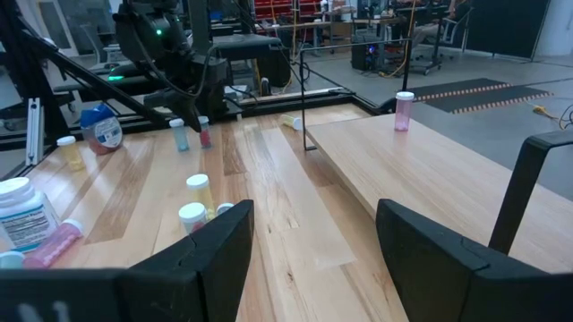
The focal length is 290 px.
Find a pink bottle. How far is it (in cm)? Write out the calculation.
Location: (405, 97)
Edge pixels: (403, 131), (405, 92)
Span in the image = √((405 − 403)² + (131 − 92)²) = 39 px
Actual span ≈ 6.4 cm
Depth = focal length × actual span / span in the image = 290 × 6.4 / 39 = 47.6 cm
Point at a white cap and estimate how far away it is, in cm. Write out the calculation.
Location: (198, 182)
Edge pixels: (186, 184), (207, 179)
Span in the image = √((207 − 186)² + (184 − 179)²) = 22 px
Actual span ≈ 2.6 cm
Depth = focal length × actual span / span in the image = 290 × 2.6 / 22 = 34.3 cm
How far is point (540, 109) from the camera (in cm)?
304.0
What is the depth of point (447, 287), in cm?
6.4
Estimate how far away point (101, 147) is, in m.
0.586
